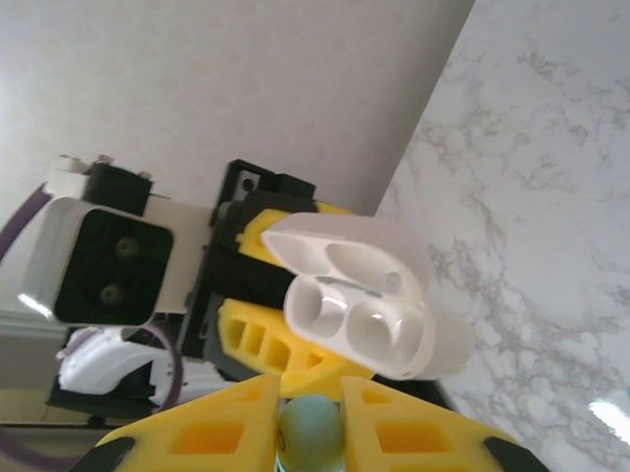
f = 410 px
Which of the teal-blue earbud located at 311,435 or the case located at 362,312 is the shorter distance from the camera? teal-blue earbud
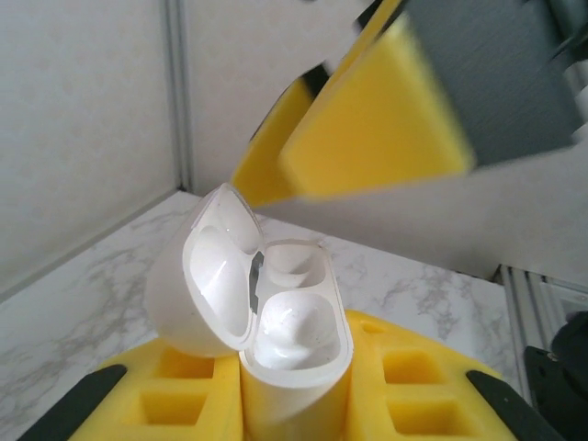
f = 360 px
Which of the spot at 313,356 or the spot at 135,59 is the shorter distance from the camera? spot at 313,356
